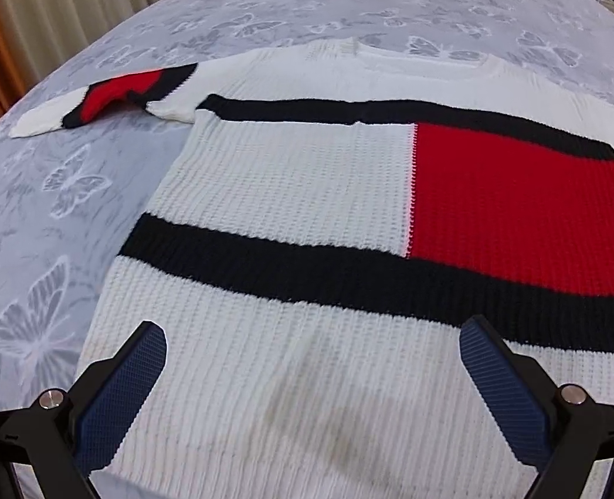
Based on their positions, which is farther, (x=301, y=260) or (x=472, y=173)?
(x=472, y=173)

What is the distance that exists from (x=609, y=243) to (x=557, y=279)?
74 millimetres

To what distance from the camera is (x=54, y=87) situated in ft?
1.790

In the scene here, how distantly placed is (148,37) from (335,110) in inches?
21.65

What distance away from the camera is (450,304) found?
217 mm

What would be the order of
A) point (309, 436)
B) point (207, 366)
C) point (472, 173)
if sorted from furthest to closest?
point (472, 173) → point (207, 366) → point (309, 436)

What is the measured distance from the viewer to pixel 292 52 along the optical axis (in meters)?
0.447

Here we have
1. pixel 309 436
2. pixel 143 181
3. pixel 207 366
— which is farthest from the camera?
pixel 143 181

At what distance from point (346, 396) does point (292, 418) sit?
3.3 centimetres

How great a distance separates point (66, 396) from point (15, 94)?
1492mm

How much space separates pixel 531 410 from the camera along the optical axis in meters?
0.066

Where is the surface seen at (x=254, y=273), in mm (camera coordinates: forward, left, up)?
(246, 36, -17)

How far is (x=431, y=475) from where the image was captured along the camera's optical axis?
0.157 m

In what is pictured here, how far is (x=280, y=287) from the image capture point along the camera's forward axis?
0.238 metres

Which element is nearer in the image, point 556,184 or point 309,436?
point 309,436

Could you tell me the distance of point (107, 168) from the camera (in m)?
0.344

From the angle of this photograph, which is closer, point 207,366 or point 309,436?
point 309,436

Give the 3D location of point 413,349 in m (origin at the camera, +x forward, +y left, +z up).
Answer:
(0.202, -0.062, -0.060)

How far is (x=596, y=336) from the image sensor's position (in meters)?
0.182

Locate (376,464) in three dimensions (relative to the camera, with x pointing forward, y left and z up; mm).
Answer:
(167, -36, -116)

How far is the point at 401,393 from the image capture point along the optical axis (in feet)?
0.617

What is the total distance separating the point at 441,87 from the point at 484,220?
8.34 inches

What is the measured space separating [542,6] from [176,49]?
98.7 centimetres
